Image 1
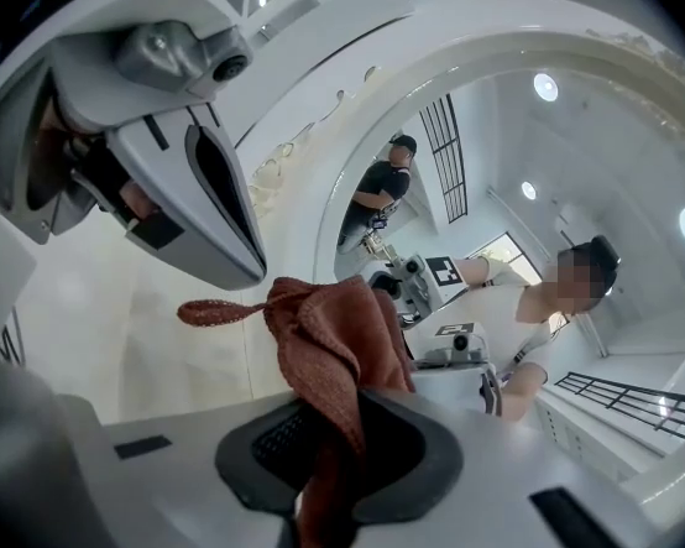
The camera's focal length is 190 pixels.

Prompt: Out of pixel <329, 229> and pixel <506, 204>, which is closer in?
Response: Pixel <329, 229>.

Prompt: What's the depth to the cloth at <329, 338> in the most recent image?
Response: About 0.094 meters.

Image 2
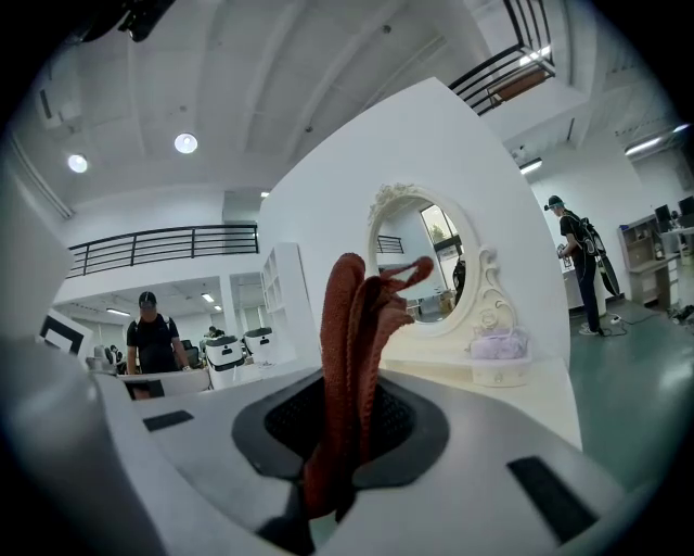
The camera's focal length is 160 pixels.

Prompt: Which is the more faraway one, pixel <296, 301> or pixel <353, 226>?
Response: Pixel <296, 301>.

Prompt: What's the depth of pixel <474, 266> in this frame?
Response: About 0.461 meters.

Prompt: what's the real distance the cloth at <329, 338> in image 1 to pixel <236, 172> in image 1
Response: About 0.111 meters.

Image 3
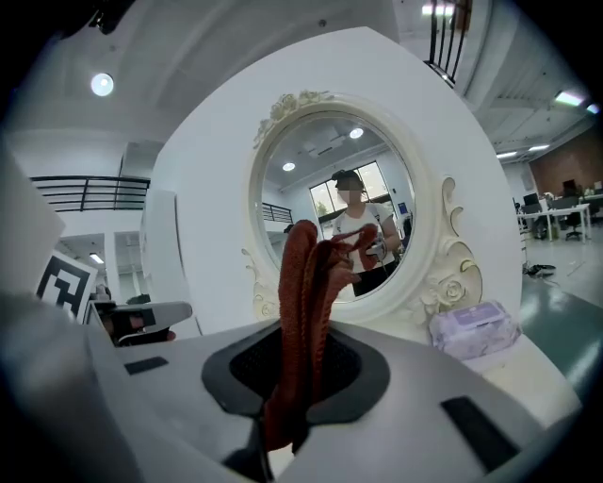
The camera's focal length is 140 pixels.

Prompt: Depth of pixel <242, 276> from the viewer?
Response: About 0.511 meters.

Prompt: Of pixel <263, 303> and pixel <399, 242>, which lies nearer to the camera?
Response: Pixel <399, 242>.

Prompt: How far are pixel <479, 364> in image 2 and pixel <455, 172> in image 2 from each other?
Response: About 0.651 meters.

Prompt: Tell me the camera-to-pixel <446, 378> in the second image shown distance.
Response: About 0.488 meters.

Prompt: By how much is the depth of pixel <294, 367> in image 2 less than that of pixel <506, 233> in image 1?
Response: 3.628 meters.

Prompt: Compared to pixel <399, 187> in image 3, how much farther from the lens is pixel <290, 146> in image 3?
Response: About 0.143 meters.

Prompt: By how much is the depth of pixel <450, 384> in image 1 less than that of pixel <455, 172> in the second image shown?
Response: 0.355 meters.

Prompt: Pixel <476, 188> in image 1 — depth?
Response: About 4.911 meters.

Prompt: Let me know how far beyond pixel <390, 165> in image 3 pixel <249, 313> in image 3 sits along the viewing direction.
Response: About 0.234 meters.

